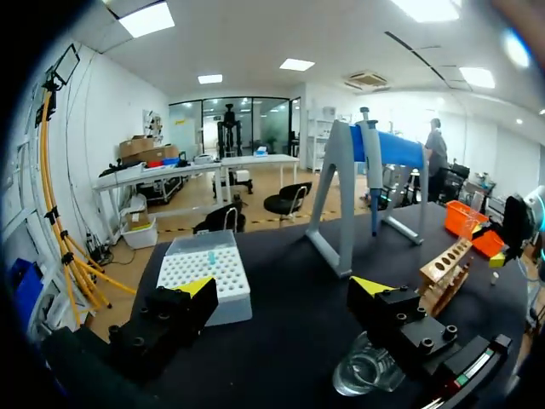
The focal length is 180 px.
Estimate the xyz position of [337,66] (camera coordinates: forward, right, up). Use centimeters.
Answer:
(268.7, 115.7, 302.9)

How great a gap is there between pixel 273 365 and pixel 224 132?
3.242 m

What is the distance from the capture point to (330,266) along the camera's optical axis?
34.1cm

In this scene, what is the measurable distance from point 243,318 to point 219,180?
5.311ft

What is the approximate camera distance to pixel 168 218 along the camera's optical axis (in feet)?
7.001

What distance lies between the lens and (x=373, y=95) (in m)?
3.840

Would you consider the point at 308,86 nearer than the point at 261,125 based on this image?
Yes

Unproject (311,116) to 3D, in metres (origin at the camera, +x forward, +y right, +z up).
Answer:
(4.292, 0.792, 2.593)

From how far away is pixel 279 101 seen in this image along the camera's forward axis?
5.182 metres

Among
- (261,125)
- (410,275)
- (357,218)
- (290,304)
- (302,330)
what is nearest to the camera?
(302,330)

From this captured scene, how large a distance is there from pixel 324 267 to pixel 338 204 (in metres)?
2.477

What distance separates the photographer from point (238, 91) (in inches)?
182.40

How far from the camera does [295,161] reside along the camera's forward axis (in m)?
1.855

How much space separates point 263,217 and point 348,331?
6.785ft

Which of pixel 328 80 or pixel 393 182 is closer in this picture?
pixel 393 182

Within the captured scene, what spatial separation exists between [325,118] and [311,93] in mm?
826

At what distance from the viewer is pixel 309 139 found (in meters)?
4.562

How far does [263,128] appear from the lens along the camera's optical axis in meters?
5.422

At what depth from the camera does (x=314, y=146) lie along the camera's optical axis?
441.4cm

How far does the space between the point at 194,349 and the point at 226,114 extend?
3173 mm

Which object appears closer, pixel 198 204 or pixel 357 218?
pixel 357 218

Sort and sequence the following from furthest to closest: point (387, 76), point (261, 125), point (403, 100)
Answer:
point (261, 125), point (403, 100), point (387, 76)

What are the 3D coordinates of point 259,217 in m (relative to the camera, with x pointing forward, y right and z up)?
(2.248, -0.276, -0.053)
